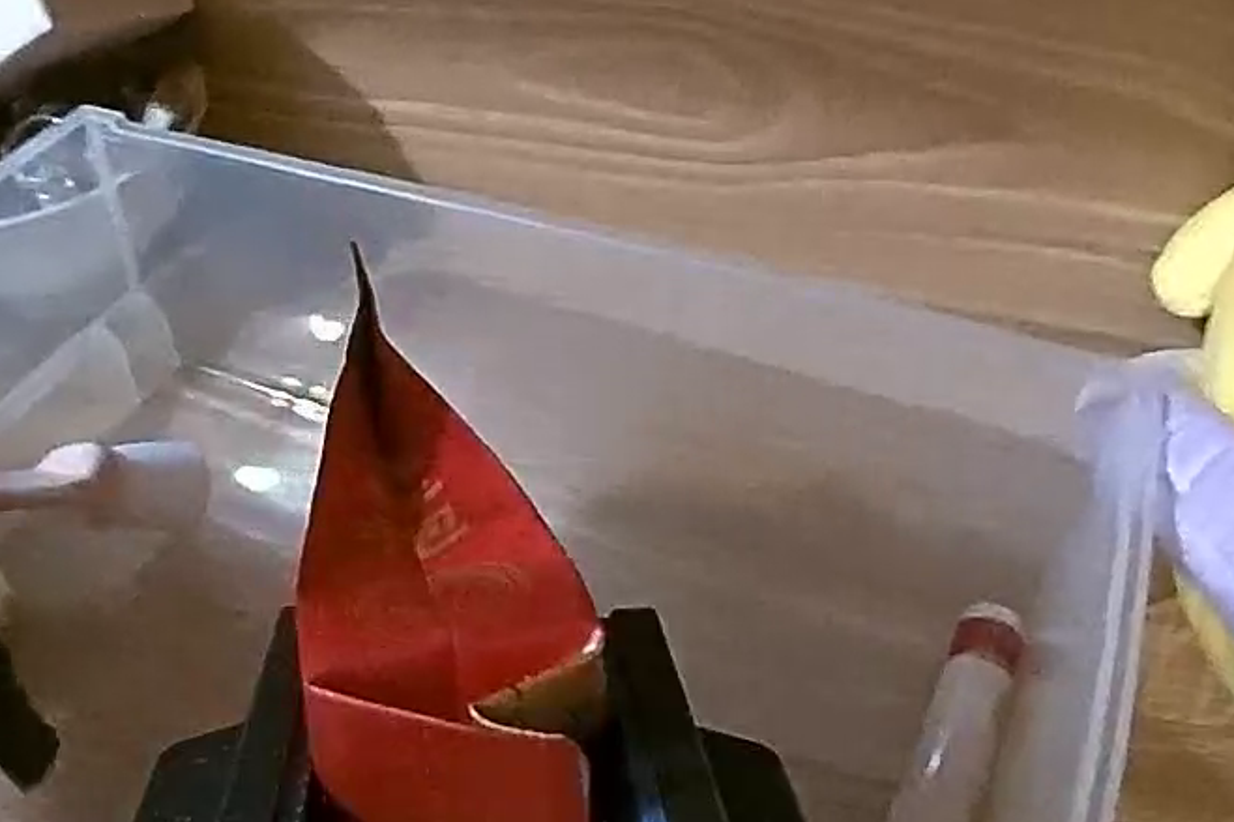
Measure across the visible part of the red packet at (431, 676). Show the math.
Actual size ≈ 2.5 cm
Edges: (302, 676), (596, 676)
Size in the image = 596 − 302 = 294 px
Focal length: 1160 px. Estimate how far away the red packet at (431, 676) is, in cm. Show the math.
Depth = focal length × actual size / size in the image = 1160 × 2.5 / 294 = 9.9 cm
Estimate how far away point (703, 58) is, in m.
0.304
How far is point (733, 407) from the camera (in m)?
0.239
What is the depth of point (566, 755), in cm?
8.8
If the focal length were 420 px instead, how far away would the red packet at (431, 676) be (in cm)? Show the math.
Depth = focal length × actual size / size in the image = 420 × 2.5 / 294 = 3.6 cm
